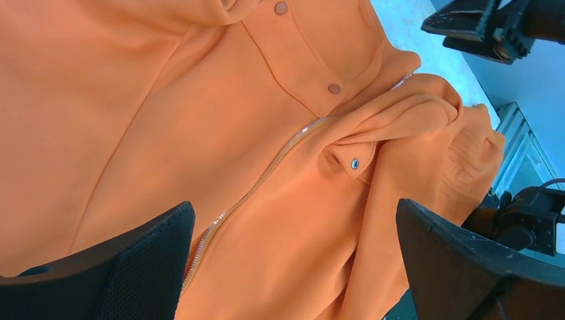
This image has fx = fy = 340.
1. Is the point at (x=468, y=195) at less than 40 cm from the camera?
no
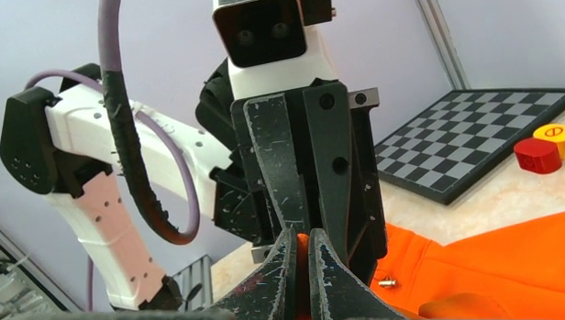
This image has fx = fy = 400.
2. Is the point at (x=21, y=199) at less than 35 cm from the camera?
no
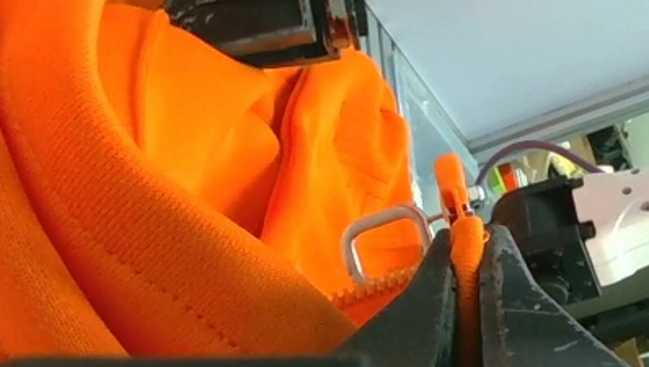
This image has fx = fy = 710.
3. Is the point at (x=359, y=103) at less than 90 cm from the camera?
yes
